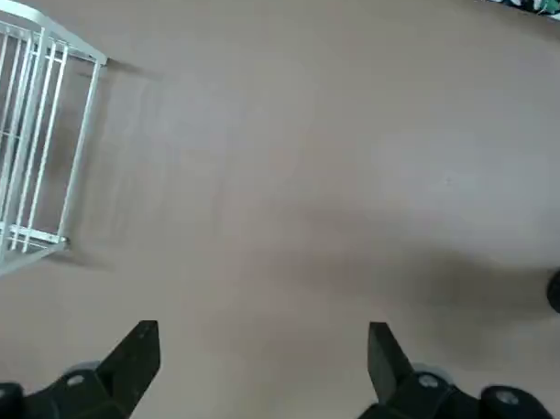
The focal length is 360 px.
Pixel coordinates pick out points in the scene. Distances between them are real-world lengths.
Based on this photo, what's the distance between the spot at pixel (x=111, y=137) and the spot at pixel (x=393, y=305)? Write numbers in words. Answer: Five hundred fifty-eight millimetres
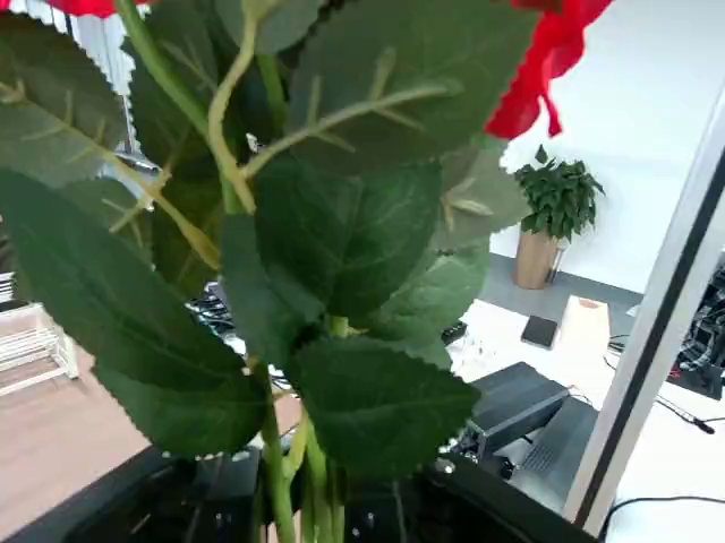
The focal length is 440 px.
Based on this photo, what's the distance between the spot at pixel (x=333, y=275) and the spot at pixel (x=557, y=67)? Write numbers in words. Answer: Seventy-two millimetres
